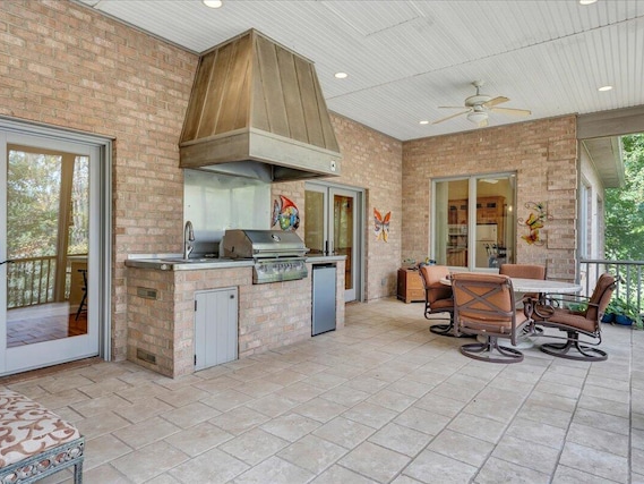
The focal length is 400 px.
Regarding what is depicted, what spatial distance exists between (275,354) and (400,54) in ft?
11.7

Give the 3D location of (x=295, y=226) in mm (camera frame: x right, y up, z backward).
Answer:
(-395, 238, -6046)

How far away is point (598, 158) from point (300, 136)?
296 inches

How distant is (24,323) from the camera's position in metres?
3.49

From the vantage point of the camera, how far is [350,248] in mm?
7605

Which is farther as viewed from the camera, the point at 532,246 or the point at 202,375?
the point at 532,246

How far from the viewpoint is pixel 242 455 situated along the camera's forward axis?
2.23 meters

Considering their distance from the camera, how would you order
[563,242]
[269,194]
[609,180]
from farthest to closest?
[609,180]
[563,242]
[269,194]

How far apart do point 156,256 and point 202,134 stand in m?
1.34

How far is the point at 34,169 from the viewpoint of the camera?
354 centimetres

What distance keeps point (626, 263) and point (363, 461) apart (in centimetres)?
596

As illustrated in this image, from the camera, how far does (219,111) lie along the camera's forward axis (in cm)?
406

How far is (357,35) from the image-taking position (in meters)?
4.13

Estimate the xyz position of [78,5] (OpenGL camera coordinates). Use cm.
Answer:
(-214, 207, -350)

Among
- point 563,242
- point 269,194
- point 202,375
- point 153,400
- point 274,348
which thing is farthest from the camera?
point 563,242

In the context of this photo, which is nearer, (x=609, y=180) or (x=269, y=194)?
(x=269, y=194)

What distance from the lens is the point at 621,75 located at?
5.04m

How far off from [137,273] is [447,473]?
121 inches

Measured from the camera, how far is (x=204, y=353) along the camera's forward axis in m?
3.69

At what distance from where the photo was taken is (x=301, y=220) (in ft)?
20.2

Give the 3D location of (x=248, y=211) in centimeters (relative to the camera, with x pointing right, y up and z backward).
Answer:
(-95, 39, -516)

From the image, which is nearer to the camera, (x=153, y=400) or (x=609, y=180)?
(x=153, y=400)

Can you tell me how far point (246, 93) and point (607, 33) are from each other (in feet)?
11.9
